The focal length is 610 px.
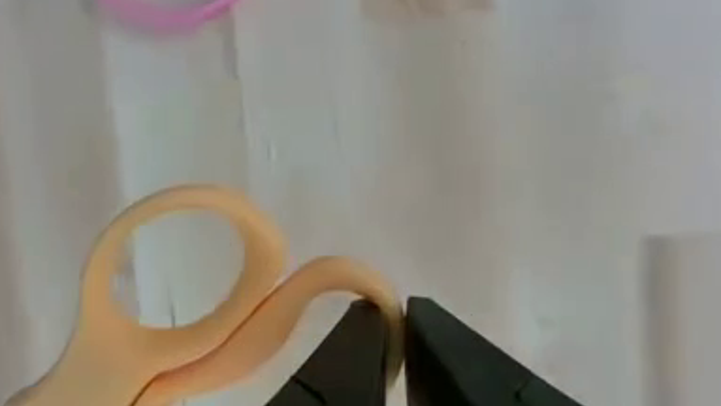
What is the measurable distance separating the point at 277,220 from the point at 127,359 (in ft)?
0.37

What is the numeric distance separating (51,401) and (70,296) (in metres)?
0.13

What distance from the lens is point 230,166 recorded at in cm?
21.4

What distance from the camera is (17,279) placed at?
222mm

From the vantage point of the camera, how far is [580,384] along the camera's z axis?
0.21 metres

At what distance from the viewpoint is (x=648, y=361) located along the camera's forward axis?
0.21 meters

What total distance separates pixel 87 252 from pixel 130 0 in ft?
0.29

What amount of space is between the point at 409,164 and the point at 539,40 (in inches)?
2.30

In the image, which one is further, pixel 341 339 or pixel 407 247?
pixel 407 247

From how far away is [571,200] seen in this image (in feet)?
0.68

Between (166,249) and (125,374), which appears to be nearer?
(125,374)

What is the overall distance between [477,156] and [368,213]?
4.2 centimetres

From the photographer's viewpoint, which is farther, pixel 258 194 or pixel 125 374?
pixel 258 194

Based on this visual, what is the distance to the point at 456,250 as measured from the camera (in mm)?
212

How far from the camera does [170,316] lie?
0.722ft

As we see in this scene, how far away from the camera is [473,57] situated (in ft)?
0.68

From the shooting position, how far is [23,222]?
220 millimetres

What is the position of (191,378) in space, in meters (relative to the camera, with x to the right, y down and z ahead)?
(-0.029, 0.030, 0.104)

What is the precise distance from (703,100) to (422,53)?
0.305 ft

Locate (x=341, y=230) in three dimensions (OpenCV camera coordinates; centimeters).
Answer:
(-0.7, 1.0, 21.4)

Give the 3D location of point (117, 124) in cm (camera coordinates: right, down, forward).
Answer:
(-8.5, -2.7, 21.4)
